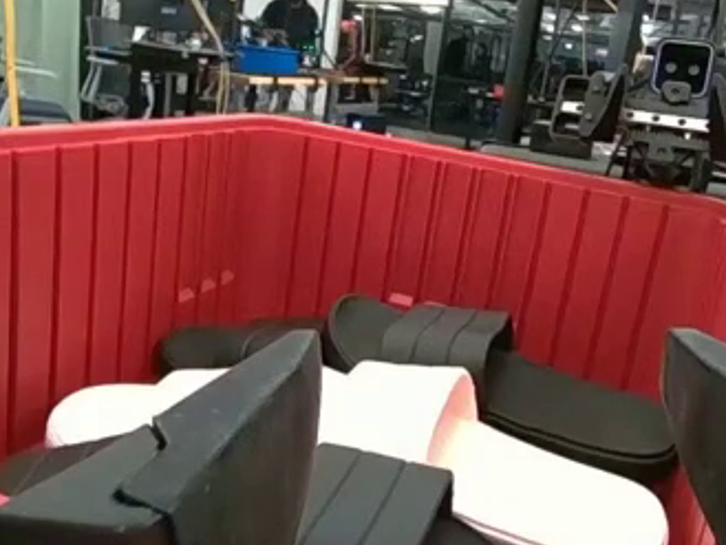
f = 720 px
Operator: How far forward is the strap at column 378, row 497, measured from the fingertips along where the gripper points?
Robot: Approx. 18.0 cm.
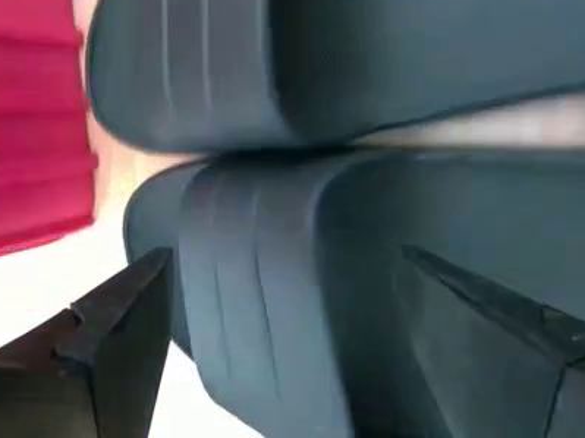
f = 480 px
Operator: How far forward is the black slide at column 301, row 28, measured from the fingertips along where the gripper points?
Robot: Approx. 4.4 cm.
